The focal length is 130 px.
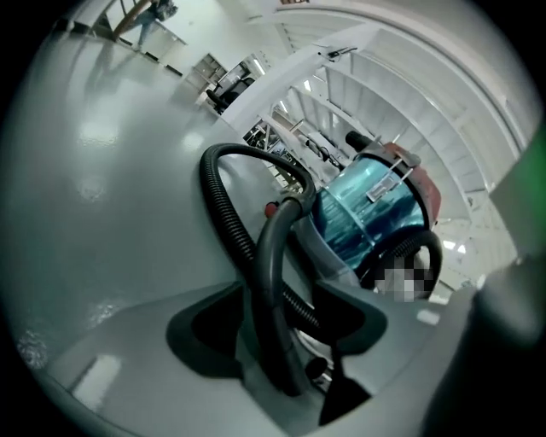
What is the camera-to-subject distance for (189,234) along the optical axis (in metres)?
0.15

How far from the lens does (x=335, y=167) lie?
0.76m

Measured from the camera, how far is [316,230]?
27.3cm

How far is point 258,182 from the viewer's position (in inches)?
20.07

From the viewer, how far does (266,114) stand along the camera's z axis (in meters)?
1.00

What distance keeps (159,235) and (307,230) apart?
0.862ft

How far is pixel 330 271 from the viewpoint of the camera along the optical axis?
0.807 feet

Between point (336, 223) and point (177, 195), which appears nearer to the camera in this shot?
point (177, 195)

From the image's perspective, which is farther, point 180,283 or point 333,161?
point 333,161

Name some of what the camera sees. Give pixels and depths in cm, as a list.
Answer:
- curved black hose tube (270, 290): 10.9 cm

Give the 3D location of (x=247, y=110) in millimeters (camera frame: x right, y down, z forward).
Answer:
(-265, -1038, 1010)

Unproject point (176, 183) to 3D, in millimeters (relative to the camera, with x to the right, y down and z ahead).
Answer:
(-162, -56, 176)

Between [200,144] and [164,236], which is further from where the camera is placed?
[200,144]

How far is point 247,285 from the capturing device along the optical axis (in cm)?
15.5

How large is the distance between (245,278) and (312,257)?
0.506 feet

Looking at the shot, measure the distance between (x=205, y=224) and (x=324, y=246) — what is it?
227 millimetres

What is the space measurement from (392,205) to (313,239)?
0.18 m

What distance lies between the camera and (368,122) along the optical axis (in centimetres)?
106.1
